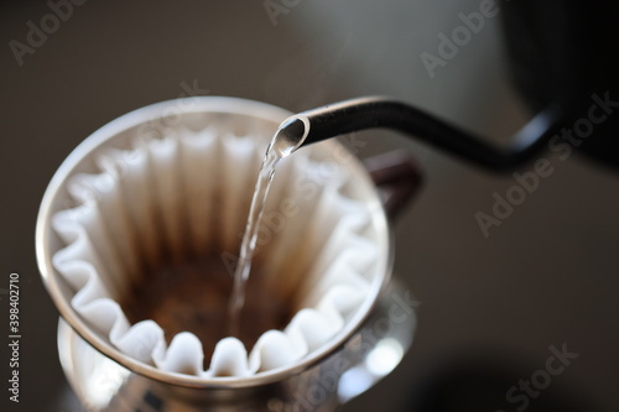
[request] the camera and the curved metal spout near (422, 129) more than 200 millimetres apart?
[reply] Yes
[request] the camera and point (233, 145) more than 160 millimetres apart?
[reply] Yes
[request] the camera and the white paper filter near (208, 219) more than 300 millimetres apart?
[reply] Yes
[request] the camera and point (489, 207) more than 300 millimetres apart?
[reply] Yes
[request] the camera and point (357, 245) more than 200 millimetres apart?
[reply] Yes
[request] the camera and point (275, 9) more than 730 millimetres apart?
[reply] No
